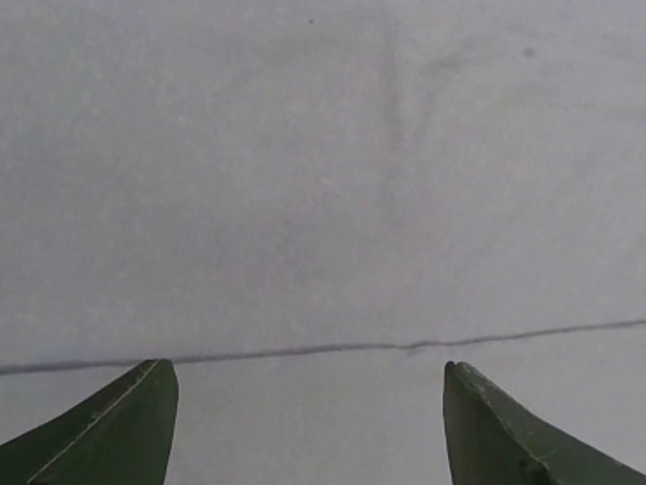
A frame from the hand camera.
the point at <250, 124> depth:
10.6 in
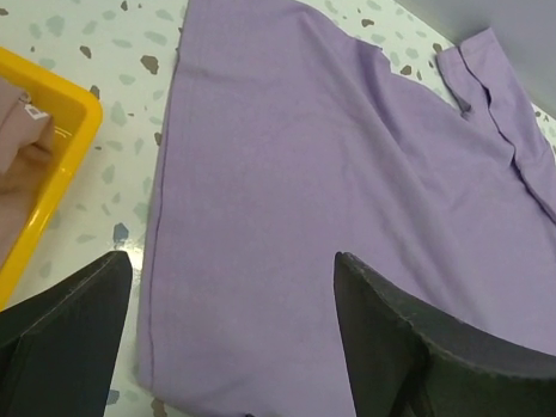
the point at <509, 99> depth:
24.8 in
